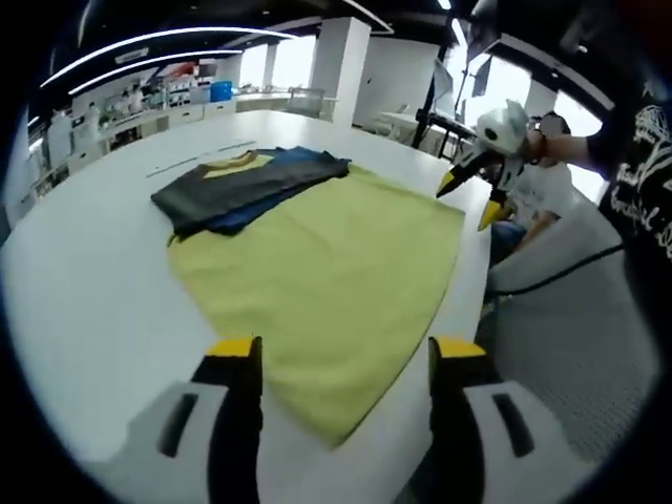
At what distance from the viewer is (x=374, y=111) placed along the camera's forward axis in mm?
4251

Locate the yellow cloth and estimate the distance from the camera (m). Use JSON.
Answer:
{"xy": [337, 261], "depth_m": 0.215}

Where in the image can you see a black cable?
(555, 276)

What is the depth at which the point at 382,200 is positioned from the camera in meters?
0.335

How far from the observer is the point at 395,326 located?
0.169 metres

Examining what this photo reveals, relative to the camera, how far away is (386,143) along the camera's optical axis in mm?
668

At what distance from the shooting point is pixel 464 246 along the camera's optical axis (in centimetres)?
28.0

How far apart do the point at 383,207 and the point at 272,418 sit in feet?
0.943

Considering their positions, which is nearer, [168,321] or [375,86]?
[168,321]

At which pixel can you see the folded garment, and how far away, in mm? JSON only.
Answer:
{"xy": [246, 186], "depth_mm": 299}

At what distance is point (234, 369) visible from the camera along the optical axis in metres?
0.071

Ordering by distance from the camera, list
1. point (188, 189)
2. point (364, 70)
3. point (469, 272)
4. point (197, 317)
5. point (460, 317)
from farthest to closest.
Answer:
point (364, 70)
point (188, 189)
point (469, 272)
point (460, 317)
point (197, 317)

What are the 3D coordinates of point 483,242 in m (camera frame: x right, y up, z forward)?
(0.217, 0.009, 0.300)

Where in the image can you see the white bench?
(85, 303)

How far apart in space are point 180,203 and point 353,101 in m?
4.762

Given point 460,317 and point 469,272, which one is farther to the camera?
point 469,272

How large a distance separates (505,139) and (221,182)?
430 millimetres

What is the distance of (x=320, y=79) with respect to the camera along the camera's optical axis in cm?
352.9

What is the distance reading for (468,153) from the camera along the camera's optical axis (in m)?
0.308

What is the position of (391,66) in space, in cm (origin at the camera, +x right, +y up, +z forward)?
(99.6, 390.8, 352.3)

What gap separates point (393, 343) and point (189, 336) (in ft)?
0.511
